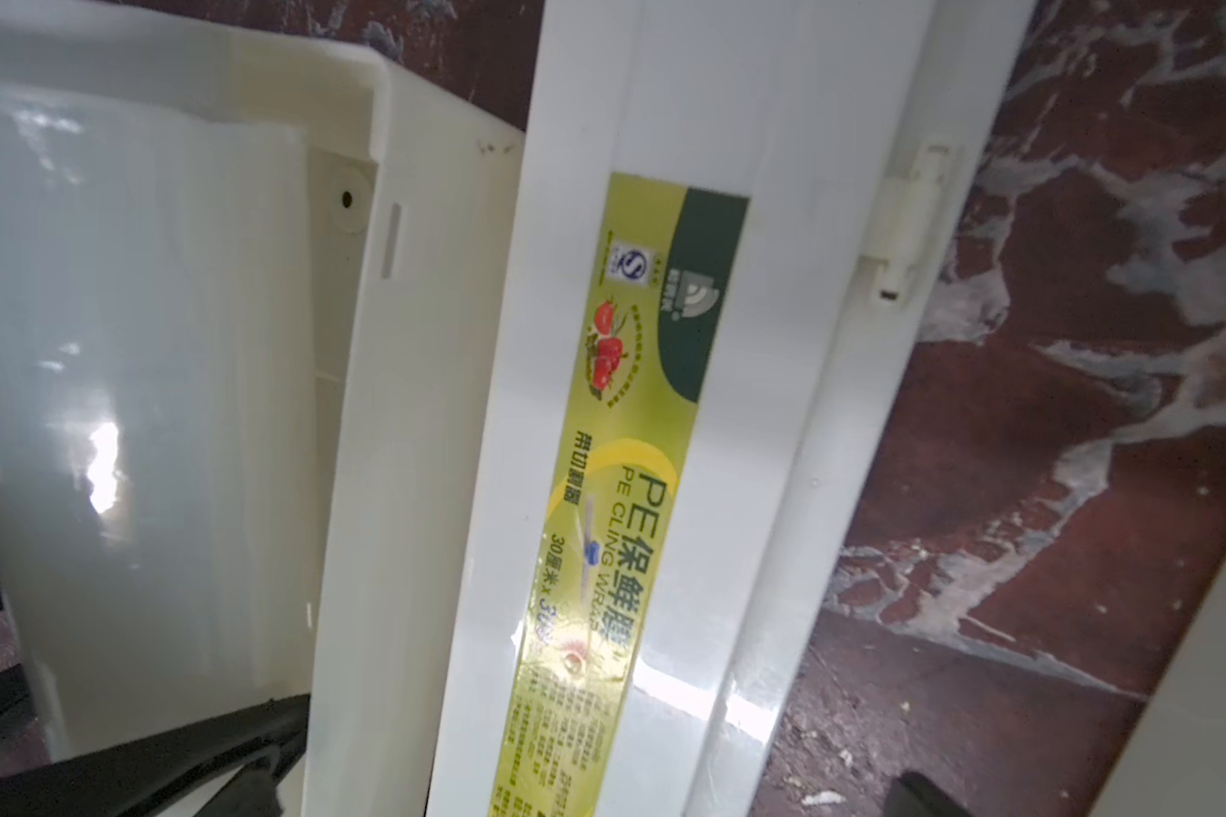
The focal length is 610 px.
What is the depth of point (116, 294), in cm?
11.5
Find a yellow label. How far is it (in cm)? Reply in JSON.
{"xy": [667, 245], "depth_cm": 12.8}
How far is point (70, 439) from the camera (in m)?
0.126
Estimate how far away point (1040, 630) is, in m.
0.140
